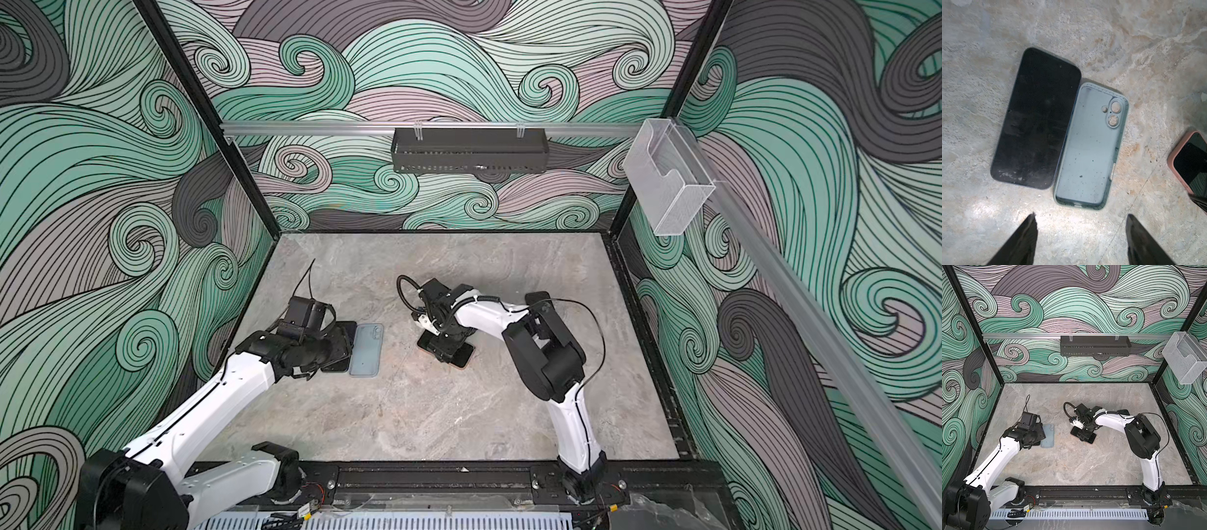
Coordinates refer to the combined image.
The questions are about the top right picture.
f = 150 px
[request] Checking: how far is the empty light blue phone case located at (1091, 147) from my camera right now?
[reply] 0.202 m
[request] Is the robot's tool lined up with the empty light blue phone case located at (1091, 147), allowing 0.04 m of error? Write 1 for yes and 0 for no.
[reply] 1
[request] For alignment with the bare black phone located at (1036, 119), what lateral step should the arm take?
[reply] 0.049 m left
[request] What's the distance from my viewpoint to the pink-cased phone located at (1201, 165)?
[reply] 0.249 m
